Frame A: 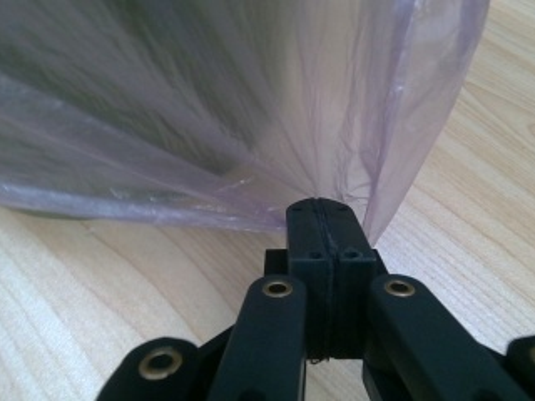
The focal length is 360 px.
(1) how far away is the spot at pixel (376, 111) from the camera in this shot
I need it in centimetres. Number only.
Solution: 15.9
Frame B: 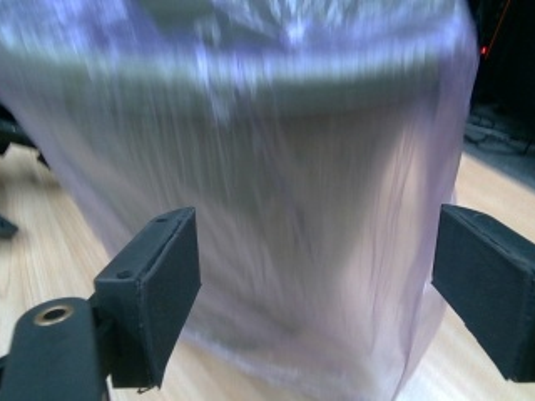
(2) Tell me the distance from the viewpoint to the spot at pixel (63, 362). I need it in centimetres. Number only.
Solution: 5.2
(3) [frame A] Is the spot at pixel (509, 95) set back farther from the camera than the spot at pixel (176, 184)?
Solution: Yes
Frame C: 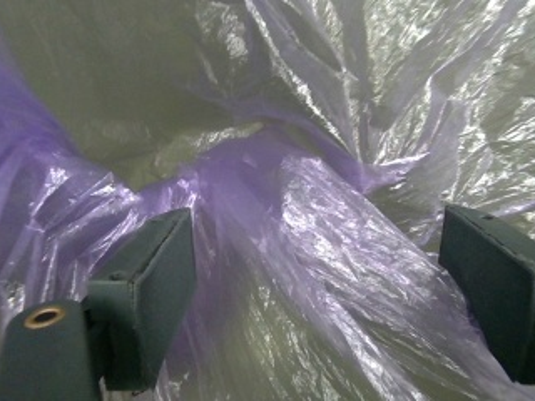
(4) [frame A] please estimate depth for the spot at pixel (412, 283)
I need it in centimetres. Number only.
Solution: 7.0
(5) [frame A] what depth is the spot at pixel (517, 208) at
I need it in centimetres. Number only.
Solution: 14.4
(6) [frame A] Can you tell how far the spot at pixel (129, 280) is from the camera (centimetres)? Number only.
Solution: 13.2
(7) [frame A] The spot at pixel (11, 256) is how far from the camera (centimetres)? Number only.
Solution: 13.7
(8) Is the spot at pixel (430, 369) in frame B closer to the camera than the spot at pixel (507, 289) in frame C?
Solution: No
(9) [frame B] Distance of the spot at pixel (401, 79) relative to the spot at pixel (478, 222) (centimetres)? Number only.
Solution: 5.1
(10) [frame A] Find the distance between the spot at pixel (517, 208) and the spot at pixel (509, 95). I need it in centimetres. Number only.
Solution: 6.7
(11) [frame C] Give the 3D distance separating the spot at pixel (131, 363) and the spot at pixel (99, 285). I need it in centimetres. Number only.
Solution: 1.6
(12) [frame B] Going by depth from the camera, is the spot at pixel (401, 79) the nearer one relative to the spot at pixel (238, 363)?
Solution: Yes
